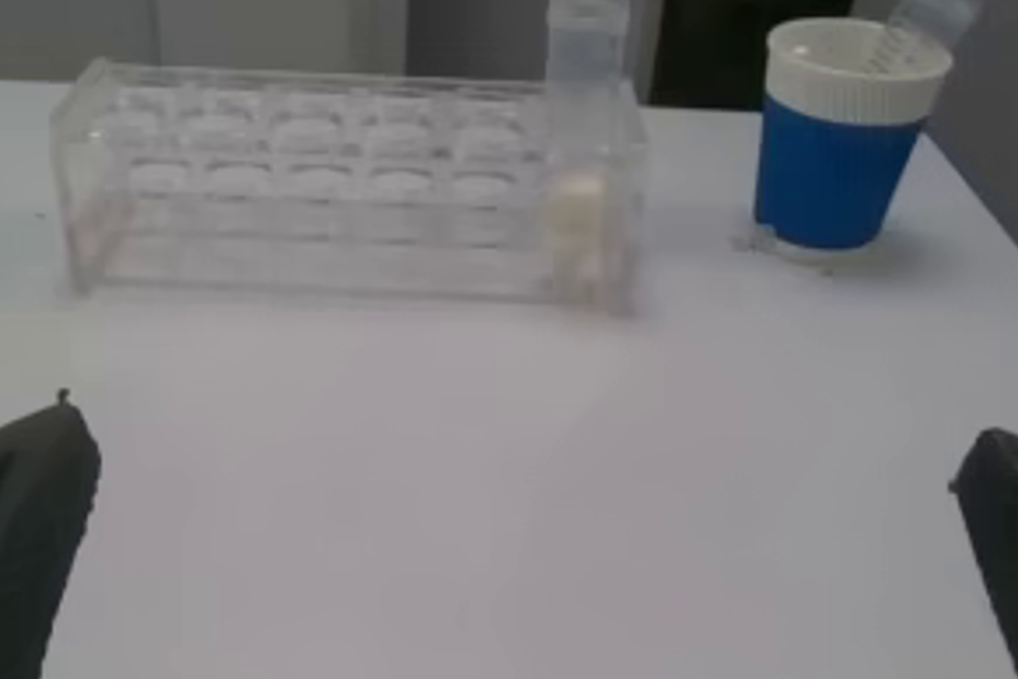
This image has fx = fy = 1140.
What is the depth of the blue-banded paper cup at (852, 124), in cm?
51.2
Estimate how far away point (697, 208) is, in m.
0.56
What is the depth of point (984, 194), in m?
1.57
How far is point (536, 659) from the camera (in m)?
0.33
